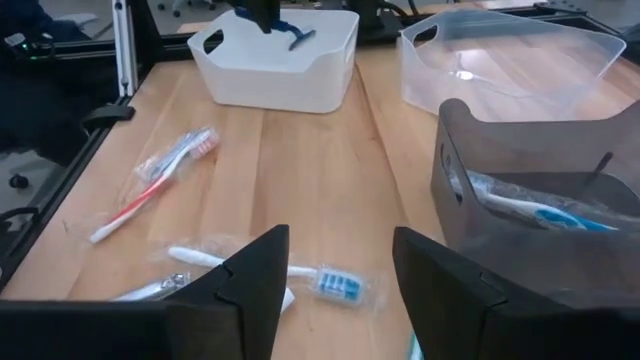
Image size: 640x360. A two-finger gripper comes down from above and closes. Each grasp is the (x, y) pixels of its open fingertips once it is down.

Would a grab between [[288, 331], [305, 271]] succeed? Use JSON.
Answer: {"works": false, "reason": "slips"}

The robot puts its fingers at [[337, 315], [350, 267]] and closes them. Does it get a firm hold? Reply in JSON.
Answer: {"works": true}

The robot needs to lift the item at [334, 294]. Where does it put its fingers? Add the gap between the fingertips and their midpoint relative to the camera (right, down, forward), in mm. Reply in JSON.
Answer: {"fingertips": [[317, 311], [334, 261]], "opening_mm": 42, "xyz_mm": [7, 76, 240]}

